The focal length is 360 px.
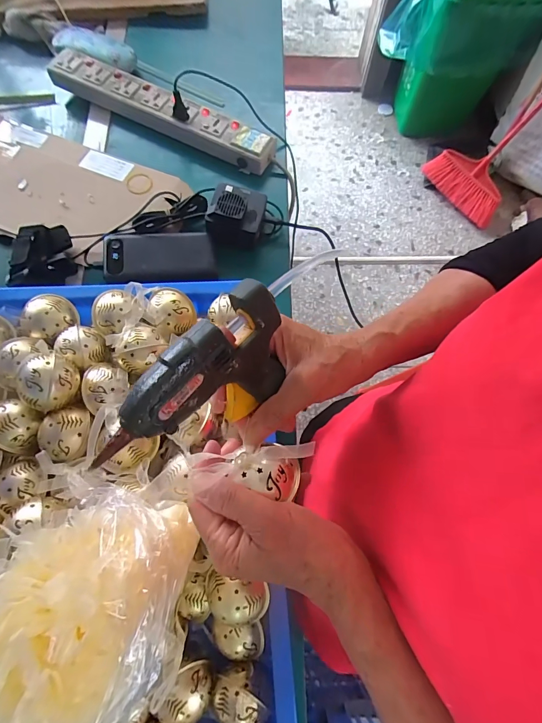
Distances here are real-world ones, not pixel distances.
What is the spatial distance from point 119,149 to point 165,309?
1.221 feet

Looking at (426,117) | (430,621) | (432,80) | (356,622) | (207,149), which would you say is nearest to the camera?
(430,621)

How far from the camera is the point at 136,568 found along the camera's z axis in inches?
9.68

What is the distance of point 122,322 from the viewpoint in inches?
15.30

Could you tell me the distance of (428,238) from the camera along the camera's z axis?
4.805 ft

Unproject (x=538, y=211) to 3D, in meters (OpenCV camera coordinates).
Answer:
(1.052, -0.591, 1.436)

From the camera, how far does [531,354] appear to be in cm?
17.4

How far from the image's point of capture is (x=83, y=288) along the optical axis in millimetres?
420

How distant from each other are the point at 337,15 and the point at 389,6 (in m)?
0.61

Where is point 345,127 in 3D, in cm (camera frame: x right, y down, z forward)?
(33.5, -105.0, 163.7)

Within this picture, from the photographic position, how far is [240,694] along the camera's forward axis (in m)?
0.32

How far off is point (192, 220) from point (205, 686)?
56.0 cm

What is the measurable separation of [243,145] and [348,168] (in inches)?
46.69

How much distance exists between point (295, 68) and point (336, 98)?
0.23 metres

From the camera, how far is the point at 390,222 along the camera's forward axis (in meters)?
1.49

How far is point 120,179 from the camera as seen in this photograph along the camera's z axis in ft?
1.86

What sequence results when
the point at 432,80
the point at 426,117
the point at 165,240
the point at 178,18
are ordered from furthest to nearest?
1. the point at 426,117
2. the point at 432,80
3. the point at 178,18
4. the point at 165,240

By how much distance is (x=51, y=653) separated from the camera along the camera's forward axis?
20.0 centimetres

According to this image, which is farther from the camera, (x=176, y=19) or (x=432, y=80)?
(x=432, y=80)

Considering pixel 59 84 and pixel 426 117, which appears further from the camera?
pixel 426 117

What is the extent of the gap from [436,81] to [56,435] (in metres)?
1.72

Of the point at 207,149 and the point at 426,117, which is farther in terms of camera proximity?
the point at 426,117

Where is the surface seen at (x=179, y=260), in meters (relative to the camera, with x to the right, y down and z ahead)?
(-0.128, -0.141, 0.501)
